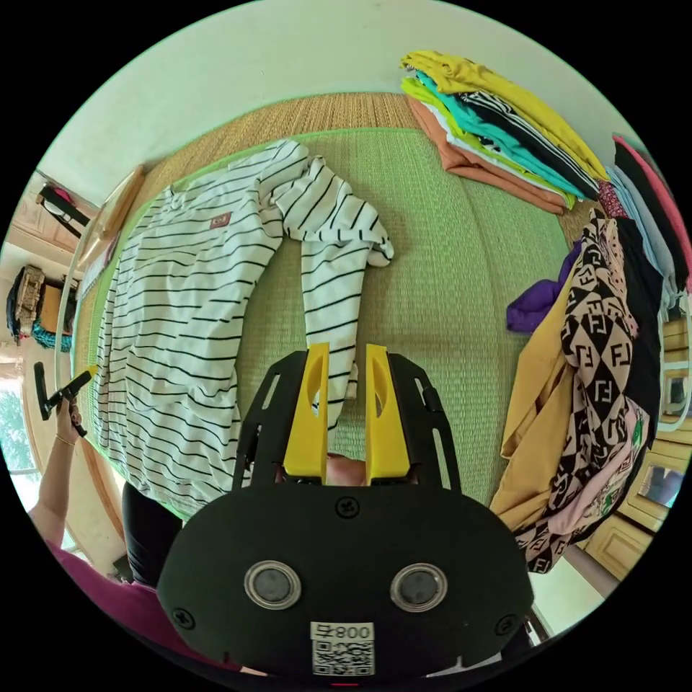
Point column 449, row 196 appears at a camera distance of 21 cm.
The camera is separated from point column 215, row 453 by 20 cm.
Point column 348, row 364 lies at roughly 19 cm from the camera.
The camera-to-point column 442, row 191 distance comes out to 21 cm.
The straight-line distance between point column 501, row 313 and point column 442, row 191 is 18 cm.
